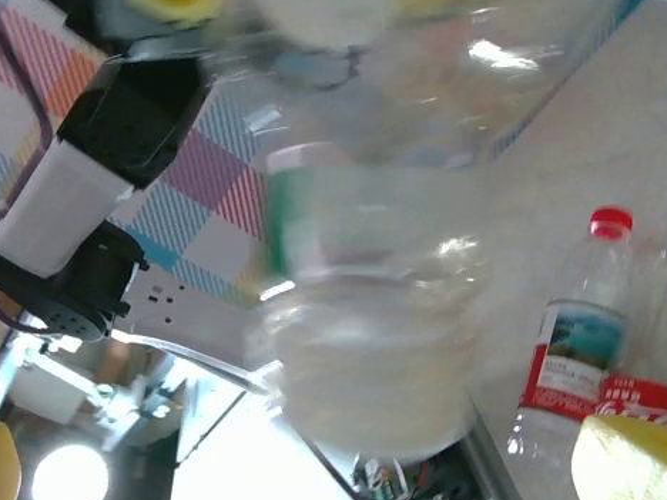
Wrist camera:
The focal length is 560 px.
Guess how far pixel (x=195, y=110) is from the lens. Its depth is about 11.6 inches.
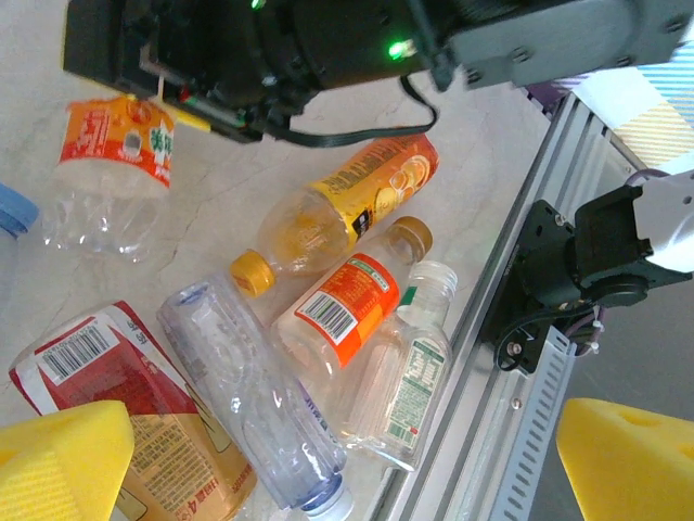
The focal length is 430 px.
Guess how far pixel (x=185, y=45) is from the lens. Its depth is about 7.6 inches.
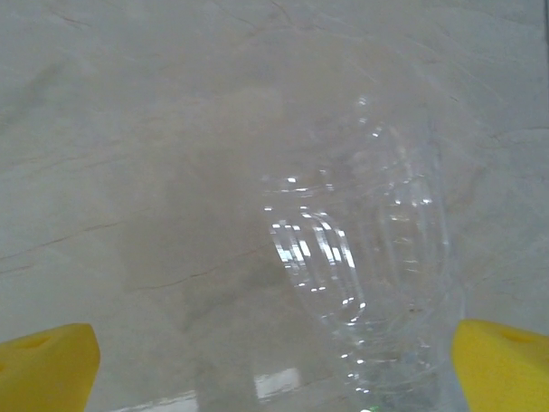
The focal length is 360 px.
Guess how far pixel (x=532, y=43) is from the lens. Its depth is about 7.3 inches.
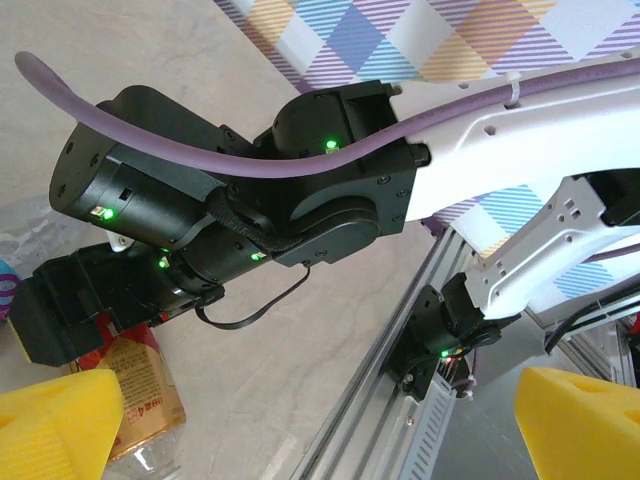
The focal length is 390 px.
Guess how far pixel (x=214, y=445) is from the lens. Its depth is about 13.8 inches.
